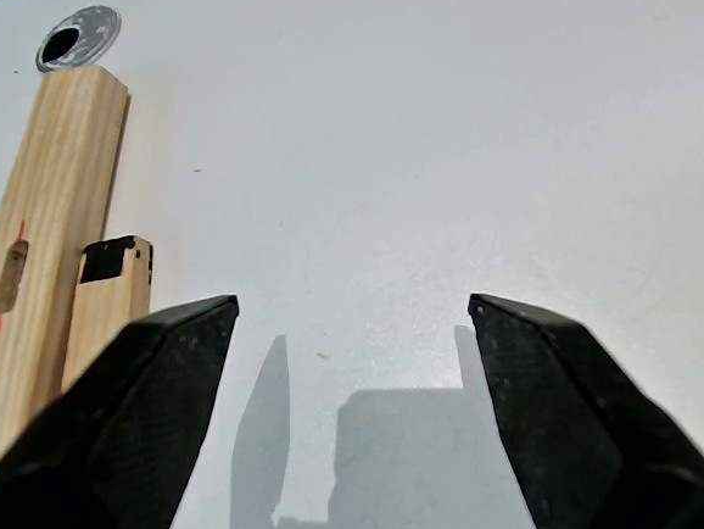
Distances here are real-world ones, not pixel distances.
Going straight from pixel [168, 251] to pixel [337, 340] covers 86 mm.
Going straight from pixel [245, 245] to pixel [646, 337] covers 143 mm.
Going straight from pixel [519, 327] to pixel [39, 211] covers 185 mm.
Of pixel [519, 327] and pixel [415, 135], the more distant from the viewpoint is pixel [415, 135].
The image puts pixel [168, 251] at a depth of 159 mm.
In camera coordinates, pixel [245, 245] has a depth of 152 mm.
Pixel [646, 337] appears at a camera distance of 112 mm.
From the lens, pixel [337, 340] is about 129 mm away.
